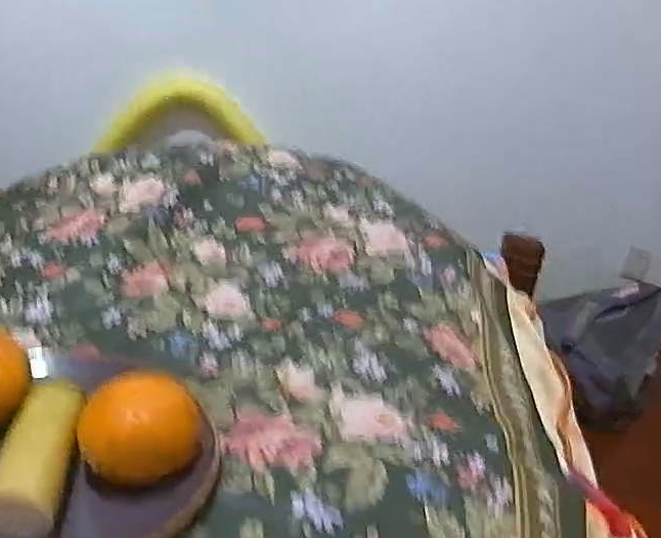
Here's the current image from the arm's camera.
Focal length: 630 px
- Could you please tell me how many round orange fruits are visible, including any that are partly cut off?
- There are two round orange fruits visible, one of them cut off by the left edge.
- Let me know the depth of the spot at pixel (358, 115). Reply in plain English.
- About 4.9 feet from the camera.
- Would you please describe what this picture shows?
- A table covered with a dark green floral cloth holds a dark plate with orange fruits and a yellow cylindrical object, with a yellow curved shape against a pale wall behind it and a dark bag-like item to the right.
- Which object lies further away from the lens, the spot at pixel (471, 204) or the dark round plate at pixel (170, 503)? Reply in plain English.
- The spot at pixel (471, 204) is the farther one.
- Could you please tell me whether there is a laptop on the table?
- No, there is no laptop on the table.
